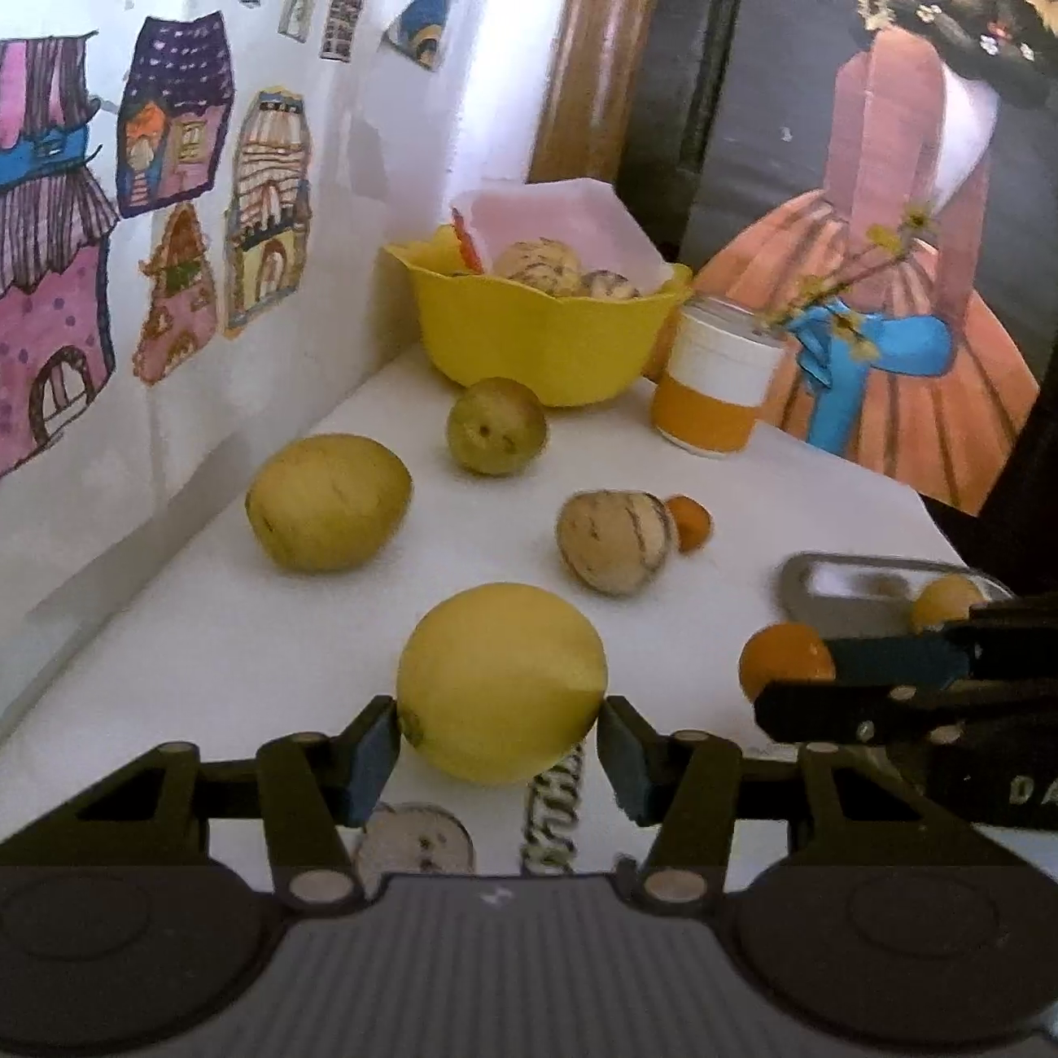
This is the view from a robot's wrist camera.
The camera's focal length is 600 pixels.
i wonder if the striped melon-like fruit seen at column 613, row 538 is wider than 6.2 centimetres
no
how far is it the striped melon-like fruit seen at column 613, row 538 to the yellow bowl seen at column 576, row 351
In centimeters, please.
Approximately 17.0 centimetres.
